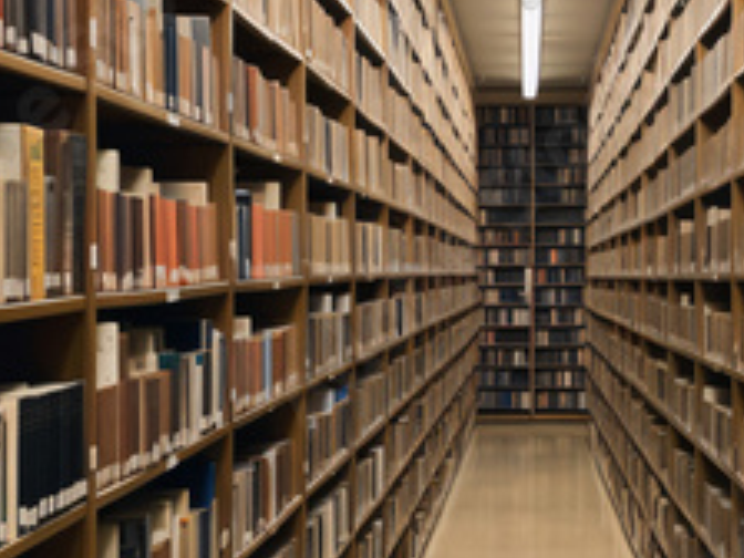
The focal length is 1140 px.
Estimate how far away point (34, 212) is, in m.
1.807
